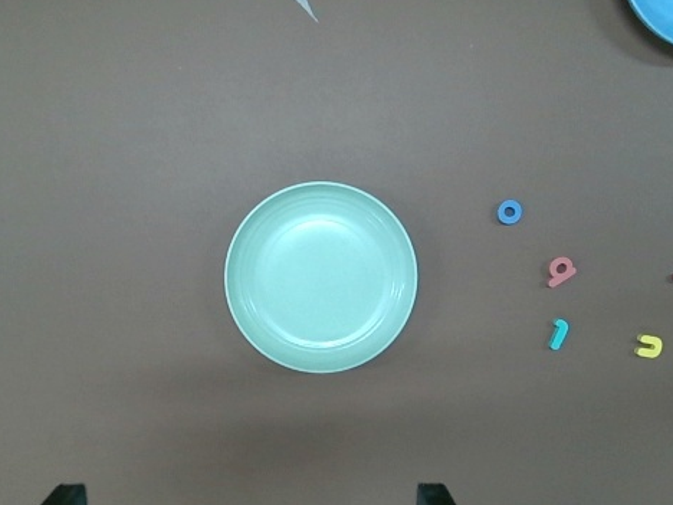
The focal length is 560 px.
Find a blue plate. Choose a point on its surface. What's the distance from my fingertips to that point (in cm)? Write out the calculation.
Where the fingertips would meet: pixel (254, 496), depth ≈ 16.4 cm
Blue plate: pixel (321, 258), depth ≈ 58.8 cm
Forward = object depth - fingertip depth = 58.8 - 16.4 = 42.4 cm
Right of the fingertips ≈ 4.4 cm
Down from the fingertips ≈ -9.1 cm
Distance = √(forward² + right² + down²) = √(42.4² + 4.4² + (-9.1)²) = 43.6 cm
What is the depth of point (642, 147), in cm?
57.5
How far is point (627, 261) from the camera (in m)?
0.587
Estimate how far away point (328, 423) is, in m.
0.613
